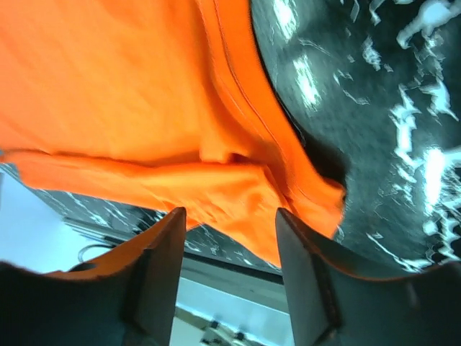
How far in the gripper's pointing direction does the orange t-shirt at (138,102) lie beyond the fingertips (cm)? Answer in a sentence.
For the fingertips to be even with the orange t-shirt at (138,102), the arm must advance 11.4 cm.
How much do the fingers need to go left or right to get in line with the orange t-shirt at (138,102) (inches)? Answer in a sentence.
To line the gripper up with the orange t-shirt at (138,102), it needs to move 3.0 in to the left.
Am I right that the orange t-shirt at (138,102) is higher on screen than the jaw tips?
Yes.
